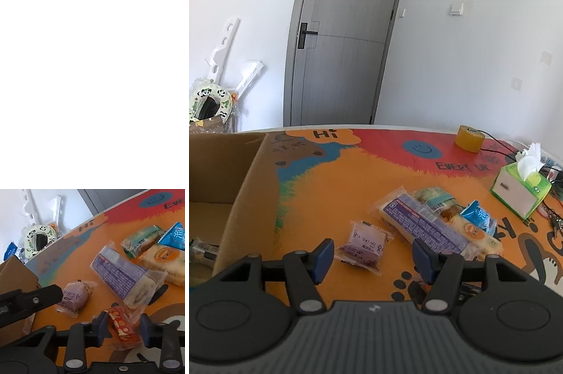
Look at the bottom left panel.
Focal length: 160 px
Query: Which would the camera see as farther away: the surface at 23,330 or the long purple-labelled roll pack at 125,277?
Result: The surface at 23,330
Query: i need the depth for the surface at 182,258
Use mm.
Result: 155 mm
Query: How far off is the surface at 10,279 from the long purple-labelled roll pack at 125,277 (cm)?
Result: 19.7 cm
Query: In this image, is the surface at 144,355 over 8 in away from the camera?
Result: No
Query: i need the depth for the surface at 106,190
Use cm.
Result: 166.6 cm
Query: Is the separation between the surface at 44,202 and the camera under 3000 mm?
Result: Yes
